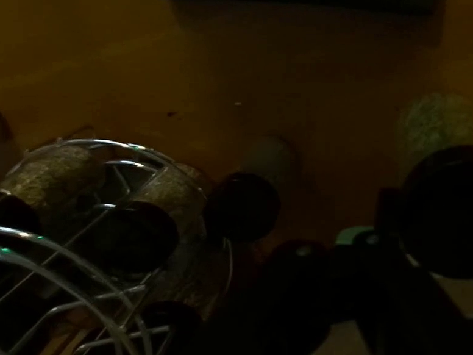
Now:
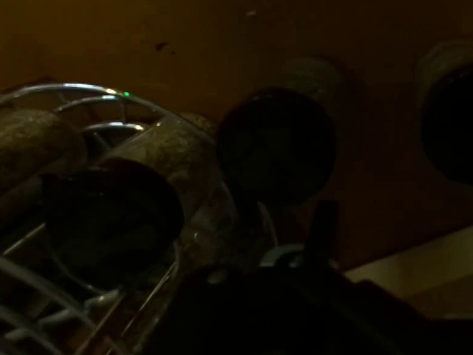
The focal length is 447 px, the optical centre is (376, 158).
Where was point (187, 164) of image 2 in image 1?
[182, 206]
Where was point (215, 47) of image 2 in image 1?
[209, 120]
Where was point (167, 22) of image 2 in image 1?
[178, 99]
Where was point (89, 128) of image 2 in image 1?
[110, 162]
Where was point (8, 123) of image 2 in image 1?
[60, 157]
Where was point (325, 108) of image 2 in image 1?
[274, 186]
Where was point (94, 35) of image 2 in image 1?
[124, 100]
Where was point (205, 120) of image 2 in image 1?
[194, 171]
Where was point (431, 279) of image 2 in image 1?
hidden
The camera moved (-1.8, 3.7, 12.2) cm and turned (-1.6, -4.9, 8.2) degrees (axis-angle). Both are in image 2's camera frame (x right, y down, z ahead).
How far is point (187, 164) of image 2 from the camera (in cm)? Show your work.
Match in image 1: (182, 206)
Lens distortion: small
Without the rotation = (182, 206) rotated by (1.6, 4.9, -8.2) degrees = (234, 216)
Parallax in y = 216 - 164 = 52 px
Pixels from centre = 216 - 158 = 58 px
Depth = (focal length * move down - pixels from centre * move ahead) / parallax = (447 * 3.7 - 58 * 12.2) / 52 = (1653.9 - 707.6) / 52 = 946.3 / 52 = 18.2 cm
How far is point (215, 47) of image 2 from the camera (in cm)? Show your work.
Match in image 1: (209, 120)
Lens distortion: small
Without the rotation = (209, 120) rotated by (1.6, 4.9, -8.2) degrees = (246, 130)
Parallax in y = 130 - 47 = 83 px
Pixels from centre = 130 - 158 = -28 px
Depth = (focal length * move down - pixels from centre * move ahead) / parallax = (447 * 3.7 - (-28) * 12.2) / 83 = (1653.9 - (-341.6)) / 83 = 1995.5 / 83 = 24.0 cm
